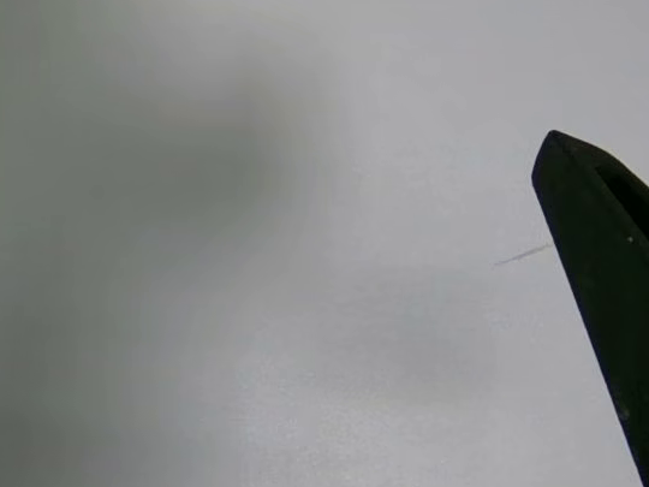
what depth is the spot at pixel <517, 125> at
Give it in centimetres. 27.0
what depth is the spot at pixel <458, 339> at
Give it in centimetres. 26.6
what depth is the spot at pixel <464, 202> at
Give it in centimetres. 26.7
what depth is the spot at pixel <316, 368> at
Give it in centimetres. 25.9
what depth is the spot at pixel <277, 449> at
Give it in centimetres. 25.7
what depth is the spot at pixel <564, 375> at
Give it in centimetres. 27.2
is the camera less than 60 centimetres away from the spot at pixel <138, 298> yes
